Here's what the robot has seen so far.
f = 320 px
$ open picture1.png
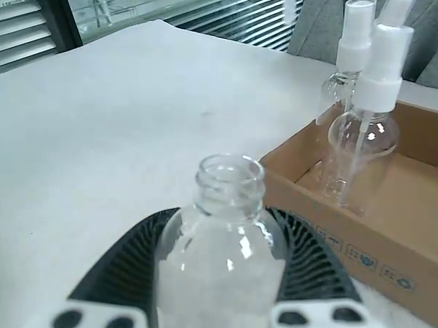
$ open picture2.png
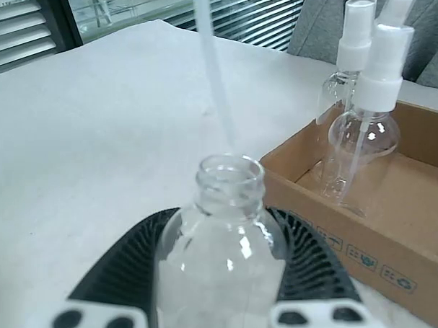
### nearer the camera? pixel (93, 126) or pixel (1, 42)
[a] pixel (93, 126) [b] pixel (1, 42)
a

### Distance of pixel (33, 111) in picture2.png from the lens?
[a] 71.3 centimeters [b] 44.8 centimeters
b

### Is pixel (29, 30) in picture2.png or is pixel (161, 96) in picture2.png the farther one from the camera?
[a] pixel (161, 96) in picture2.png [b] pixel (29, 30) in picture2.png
b

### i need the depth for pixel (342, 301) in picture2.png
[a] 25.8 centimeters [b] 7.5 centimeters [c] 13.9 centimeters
b

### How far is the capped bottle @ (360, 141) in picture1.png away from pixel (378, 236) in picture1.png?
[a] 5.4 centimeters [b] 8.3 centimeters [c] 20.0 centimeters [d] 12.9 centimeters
a

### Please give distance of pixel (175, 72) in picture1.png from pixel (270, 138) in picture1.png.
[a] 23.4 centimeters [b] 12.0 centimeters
a

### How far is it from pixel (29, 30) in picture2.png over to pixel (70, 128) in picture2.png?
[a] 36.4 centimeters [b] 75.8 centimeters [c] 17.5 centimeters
a

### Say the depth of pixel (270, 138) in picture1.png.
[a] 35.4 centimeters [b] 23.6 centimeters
a

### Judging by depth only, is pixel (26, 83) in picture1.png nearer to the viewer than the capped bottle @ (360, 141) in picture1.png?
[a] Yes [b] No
b

